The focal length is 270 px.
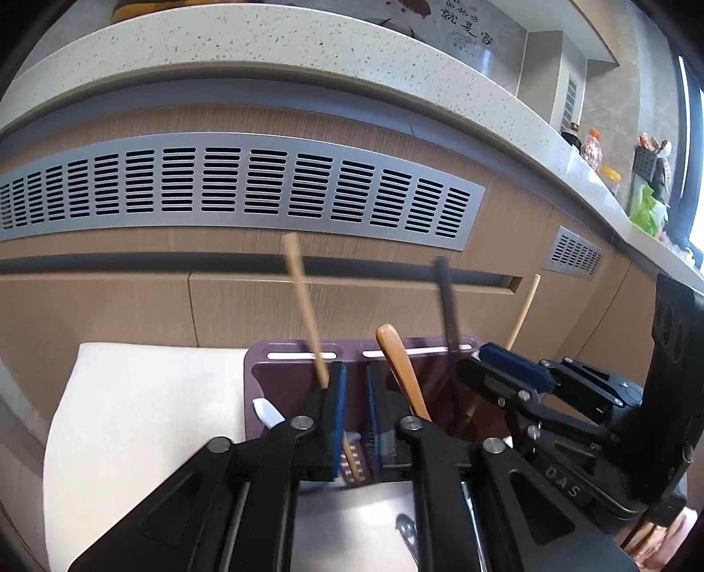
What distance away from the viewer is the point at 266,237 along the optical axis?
220 millimetres

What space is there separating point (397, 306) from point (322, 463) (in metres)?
0.25

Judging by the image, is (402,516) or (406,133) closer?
(402,516)

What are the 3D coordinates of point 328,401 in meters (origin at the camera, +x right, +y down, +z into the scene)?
(-0.009, 0.039, 0.095)

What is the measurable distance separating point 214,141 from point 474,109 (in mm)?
213

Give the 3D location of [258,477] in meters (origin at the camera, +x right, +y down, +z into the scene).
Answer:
(-0.024, 0.045, 0.054)

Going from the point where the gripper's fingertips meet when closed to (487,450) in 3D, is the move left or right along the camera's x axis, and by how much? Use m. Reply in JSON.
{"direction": "right", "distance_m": 0.039}

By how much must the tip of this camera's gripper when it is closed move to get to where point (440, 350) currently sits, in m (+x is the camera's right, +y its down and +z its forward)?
(0.064, 0.003, 0.057)

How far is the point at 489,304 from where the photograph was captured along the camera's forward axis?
1.183ft

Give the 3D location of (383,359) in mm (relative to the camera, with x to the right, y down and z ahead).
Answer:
(19, 38, 165)

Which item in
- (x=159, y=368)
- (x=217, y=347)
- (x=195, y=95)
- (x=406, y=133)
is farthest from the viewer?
(x=217, y=347)

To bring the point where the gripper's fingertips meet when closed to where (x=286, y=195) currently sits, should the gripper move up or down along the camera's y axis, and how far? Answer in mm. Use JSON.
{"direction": "up", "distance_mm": 117}

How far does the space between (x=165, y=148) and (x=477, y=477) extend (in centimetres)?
26.0

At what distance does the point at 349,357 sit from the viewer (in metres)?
0.16

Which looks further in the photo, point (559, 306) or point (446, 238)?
point (559, 306)

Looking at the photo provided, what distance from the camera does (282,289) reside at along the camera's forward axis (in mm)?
256

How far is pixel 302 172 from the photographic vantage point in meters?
0.20

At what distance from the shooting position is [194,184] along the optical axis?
17.2cm

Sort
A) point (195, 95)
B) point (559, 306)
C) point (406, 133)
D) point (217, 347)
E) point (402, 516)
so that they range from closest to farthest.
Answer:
1. point (195, 95)
2. point (402, 516)
3. point (406, 133)
4. point (217, 347)
5. point (559, 306)

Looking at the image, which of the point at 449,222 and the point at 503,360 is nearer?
the point at 503,360

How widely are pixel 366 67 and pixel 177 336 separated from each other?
0.992 feet

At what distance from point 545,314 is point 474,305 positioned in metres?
0.24

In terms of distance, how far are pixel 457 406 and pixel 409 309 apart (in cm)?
14.0

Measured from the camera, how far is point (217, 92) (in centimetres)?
13.7

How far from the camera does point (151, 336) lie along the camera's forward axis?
0.23 meters

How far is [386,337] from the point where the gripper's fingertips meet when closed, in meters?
0.03

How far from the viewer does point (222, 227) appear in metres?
0.20
